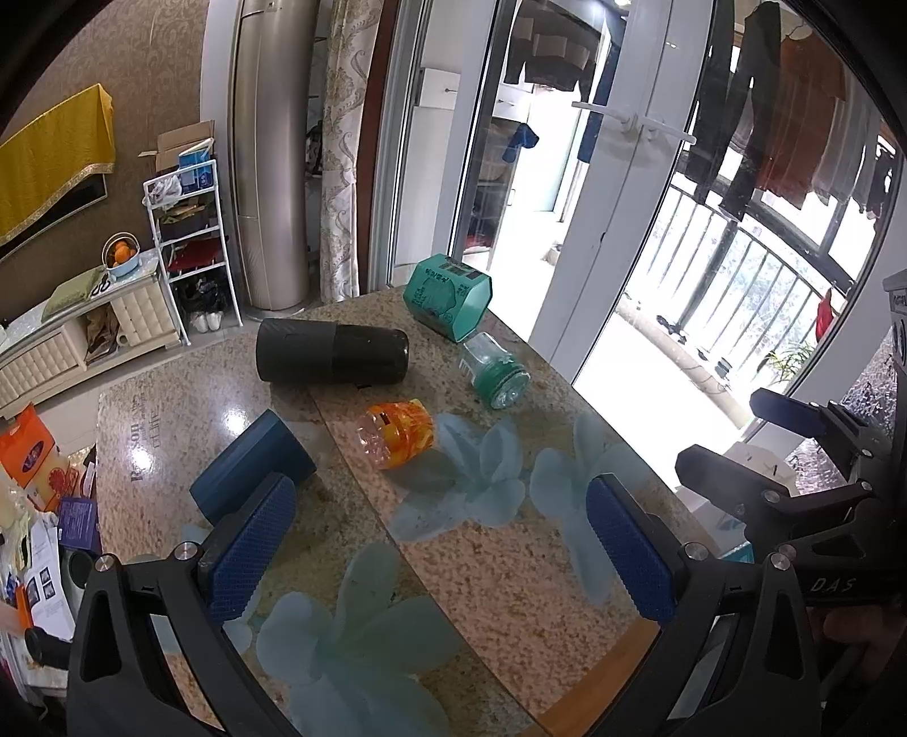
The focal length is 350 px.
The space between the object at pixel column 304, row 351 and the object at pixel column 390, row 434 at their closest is 6.2cm.
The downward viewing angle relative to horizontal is 44°.
